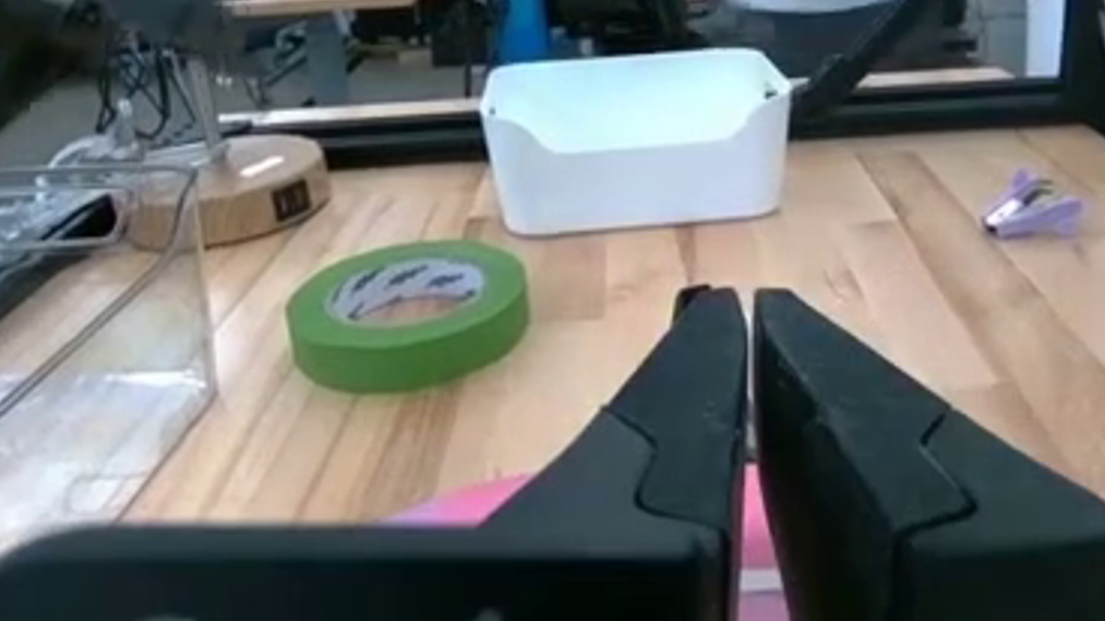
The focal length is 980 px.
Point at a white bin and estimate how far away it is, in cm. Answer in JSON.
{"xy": [632, 163], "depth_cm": 60.0}
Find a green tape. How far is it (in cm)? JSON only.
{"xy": [370, 358], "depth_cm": 45.0}
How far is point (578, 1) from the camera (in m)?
0.733
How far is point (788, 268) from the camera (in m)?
0.557
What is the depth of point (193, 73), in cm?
65.7
